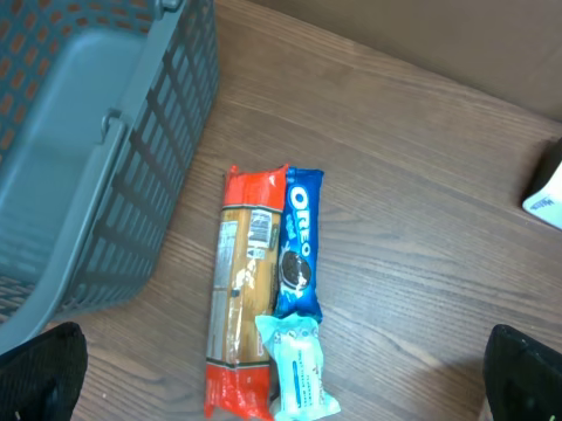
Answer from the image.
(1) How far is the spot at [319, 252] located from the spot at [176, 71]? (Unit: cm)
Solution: 28.1 centimetres
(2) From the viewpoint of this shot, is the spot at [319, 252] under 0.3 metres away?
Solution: no
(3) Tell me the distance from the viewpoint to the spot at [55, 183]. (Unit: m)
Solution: 0.506 metres
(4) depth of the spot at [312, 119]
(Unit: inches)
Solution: 21.4 inches
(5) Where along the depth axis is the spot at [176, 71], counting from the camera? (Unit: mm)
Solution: 318 millimetres
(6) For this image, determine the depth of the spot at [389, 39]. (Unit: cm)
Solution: 54.9 centimetres
